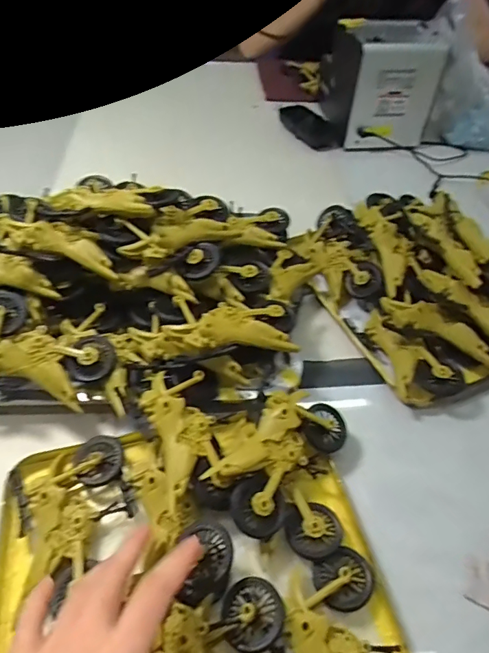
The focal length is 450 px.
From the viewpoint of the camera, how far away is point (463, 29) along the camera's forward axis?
2.010ft

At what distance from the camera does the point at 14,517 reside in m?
0.32

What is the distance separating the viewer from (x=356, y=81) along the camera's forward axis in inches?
23.86

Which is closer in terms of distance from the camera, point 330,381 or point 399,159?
point 330,381

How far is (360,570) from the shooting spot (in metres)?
0.29

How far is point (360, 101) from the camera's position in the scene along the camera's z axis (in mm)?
630

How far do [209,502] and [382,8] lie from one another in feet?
3.10

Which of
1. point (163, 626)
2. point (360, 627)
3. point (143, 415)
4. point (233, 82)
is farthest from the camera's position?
point (233, 82)

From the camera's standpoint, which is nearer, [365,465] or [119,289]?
[365,465]

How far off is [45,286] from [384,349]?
0.30m

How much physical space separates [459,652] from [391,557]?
63mm

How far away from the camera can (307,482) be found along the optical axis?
1.127 ft

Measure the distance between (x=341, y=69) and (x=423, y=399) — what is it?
19.84 inches

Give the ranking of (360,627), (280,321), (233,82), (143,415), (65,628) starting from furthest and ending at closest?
(233,82), (280,321), (143,415), (360,627), (65,628)

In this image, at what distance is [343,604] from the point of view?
0.28 m

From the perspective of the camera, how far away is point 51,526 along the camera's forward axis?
11.90 inches

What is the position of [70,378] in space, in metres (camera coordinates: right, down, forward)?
(-0.136, 0.040, 0.348)

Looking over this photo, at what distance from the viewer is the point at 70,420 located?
14.84 inches

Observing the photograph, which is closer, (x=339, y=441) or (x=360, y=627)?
(x=360, y=627)

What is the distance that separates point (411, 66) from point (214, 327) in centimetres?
49.4

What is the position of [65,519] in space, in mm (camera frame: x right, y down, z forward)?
(-122, 132, 304)

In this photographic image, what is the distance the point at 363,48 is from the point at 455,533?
0.57 m

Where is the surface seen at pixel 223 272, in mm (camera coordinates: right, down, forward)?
(-19, -50, 410)
